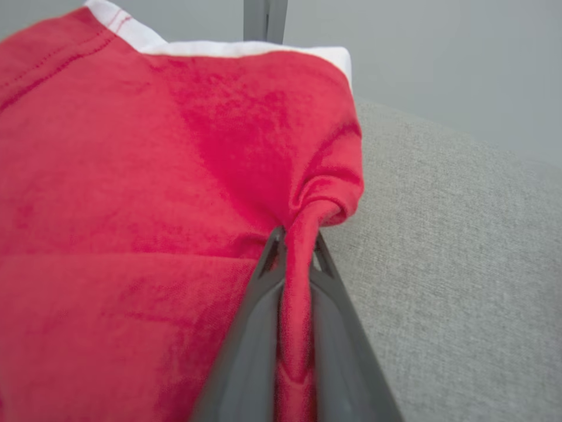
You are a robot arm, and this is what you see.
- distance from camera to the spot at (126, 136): 15cm
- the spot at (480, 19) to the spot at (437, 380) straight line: 48cm
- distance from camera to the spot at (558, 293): 15cm
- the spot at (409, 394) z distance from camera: 11cm
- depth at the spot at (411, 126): 24cm
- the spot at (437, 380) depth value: 12cm
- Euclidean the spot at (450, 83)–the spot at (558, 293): 41cm
